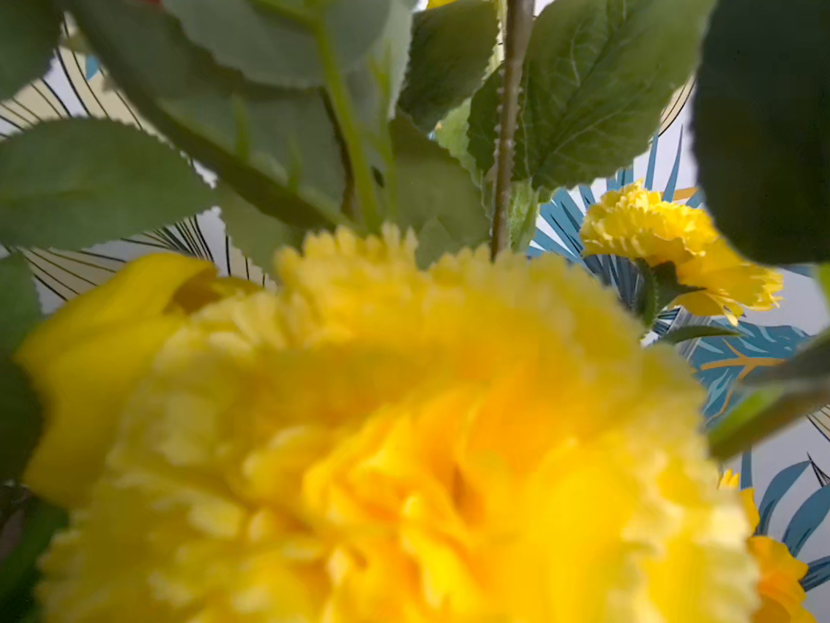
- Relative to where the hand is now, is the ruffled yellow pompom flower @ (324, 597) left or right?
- Left for the ruffled yellow pompom flower @ (324, 597).
